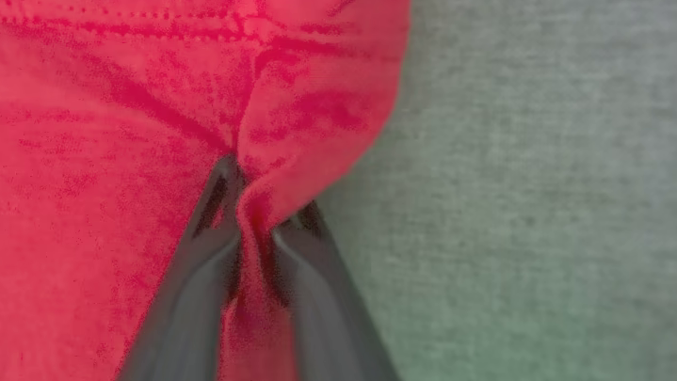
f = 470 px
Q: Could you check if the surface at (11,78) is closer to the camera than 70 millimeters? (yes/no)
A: no
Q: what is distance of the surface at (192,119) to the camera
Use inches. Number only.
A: 3.7
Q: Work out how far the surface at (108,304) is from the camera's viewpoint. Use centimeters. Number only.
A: 9.5
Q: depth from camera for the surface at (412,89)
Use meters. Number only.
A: 0.093
